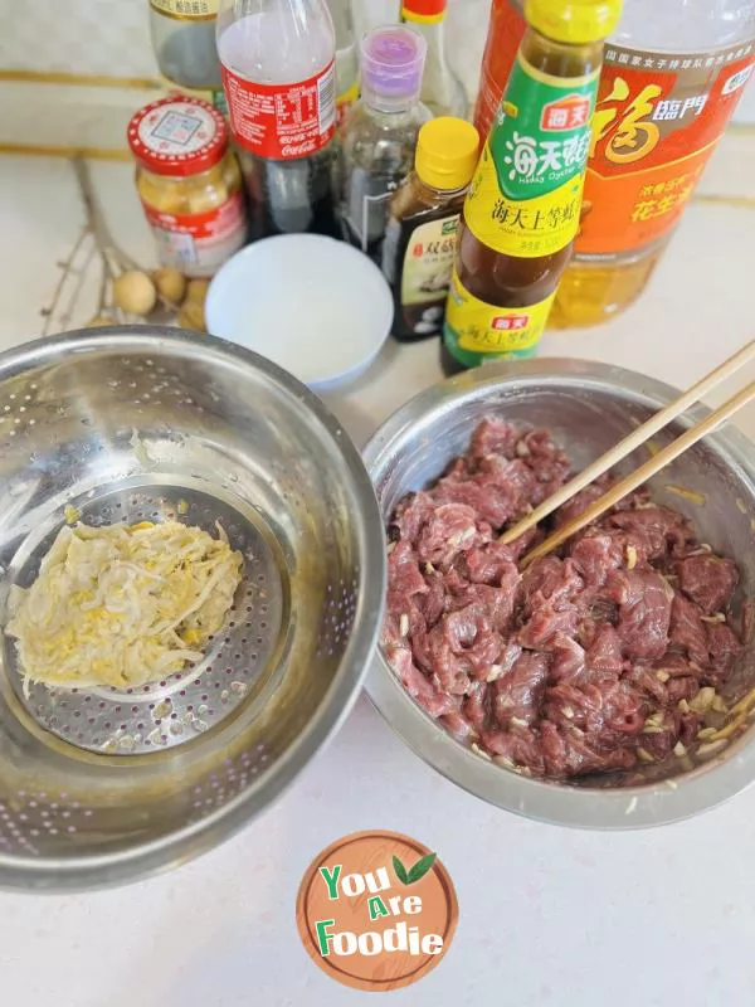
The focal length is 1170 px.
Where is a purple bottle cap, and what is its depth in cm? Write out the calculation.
Location: (393, 62)
Endpoints: (391, 98), (394, 25)
Size in pixels = sqrt((394 - 391)^2 + (98 - 25)^2) = 73 px
Physical size: about 4.1 cm
Distance from the camera = focal length * physical size / size in pixels = 1170 * 4.1 / 73 = 65.7 cm
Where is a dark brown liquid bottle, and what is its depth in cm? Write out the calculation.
Location: (428, 225)
Endpoints: (405, 339), (451, 117)
Size in pixels = sqrt((451 - 405)^2 + (339 - 117)^2) = 227 px
Physical size: about 13.5 cm
Distance from the camera = focal length * physical size / size in pixels = 1170 * 13.5 / 227 = 69.6 cm
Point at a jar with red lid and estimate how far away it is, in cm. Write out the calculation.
Location: (189, 184)
Endpoints: (169, 98), (209, 276)
Size in pixels = sqrt((209 - 169)^2 + (276 - 98)^2) = 182 px
Physical size: about 11.3 cm
Distance from the camera = focal length * physical size / size in pixels = 1170 * 11.3 / 182 = 72.6 cm
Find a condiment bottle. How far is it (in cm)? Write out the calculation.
Location: (379, 134)
Endpoints: (359, 247), (402, 25)
Size in pixels = sqrt((402 - 359)^2 + (247 - 25)^2) = 226 px
Physical size: about 13.5 cm
Distance from the camera = focal length * physical size / size in pixels = 1170 * 13.5 / 226 = 69.9 cm
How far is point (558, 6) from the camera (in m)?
0.532
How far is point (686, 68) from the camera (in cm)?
59.6
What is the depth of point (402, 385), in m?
0.784
